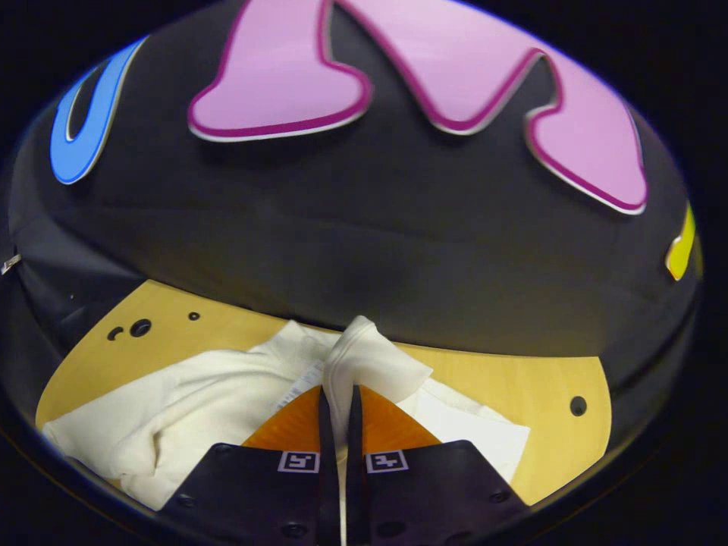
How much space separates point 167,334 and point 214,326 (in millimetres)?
101

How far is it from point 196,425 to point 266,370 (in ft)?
0.453

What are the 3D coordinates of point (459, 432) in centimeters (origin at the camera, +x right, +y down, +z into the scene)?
(13.3, 23.0, 23.3)

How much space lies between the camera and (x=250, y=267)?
269mm

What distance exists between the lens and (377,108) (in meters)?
0.116

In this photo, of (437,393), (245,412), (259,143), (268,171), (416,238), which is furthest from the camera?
(437,393)

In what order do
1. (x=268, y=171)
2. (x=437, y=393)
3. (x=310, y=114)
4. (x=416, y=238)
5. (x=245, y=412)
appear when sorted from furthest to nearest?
(x=437, y=393) → (x=245, y=412) → (x=416, y=238) → (x=268, y=171) → (x=310, y=114)

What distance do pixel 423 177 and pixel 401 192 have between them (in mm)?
21

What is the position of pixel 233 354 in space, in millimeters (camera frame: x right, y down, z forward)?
(-189, 137, 303)

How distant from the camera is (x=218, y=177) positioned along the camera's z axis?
166 mm

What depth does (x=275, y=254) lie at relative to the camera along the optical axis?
9.47 inches

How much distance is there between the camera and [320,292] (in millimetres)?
288

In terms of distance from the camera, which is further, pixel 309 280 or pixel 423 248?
pixel 309 280

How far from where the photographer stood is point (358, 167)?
155 mm

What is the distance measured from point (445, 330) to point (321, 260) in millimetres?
202

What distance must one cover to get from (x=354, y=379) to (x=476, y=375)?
0.927 feet

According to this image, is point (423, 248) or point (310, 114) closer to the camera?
point (310, 114)

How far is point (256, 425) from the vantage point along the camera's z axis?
8.51 inches

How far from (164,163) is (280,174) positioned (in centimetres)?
13.0

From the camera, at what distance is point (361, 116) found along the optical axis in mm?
122

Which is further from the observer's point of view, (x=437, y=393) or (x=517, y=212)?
(x=437, y=393)

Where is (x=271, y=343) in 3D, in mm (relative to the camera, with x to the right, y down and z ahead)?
(-141, 124, 339)

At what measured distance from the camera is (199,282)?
0.339 metres
